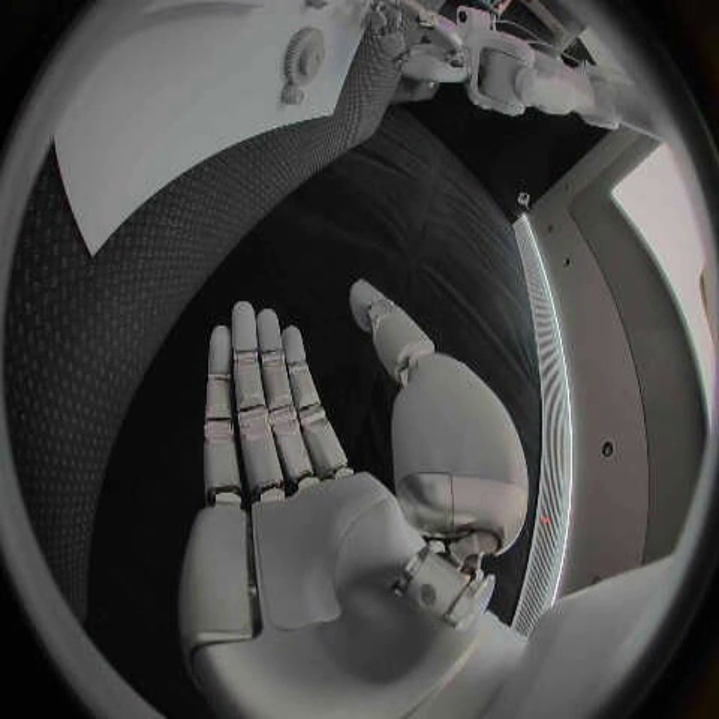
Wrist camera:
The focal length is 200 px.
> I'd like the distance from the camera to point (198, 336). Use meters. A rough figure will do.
About 0.21 meters
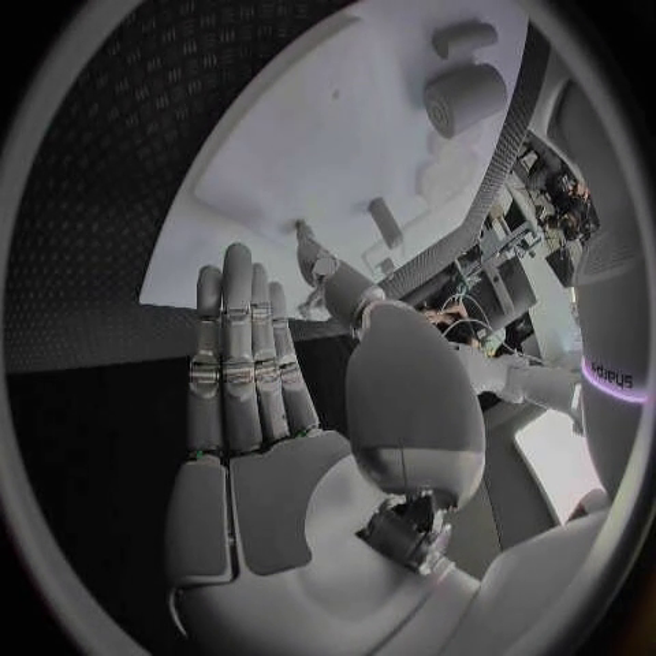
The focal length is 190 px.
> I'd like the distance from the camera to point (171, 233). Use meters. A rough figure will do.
About 0.09 meters
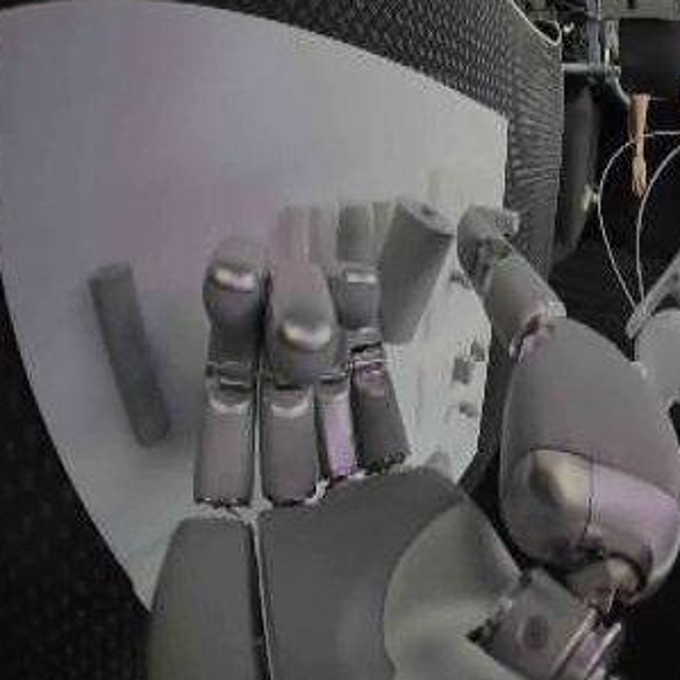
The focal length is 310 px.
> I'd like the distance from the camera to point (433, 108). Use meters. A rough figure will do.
About 0.17 meters
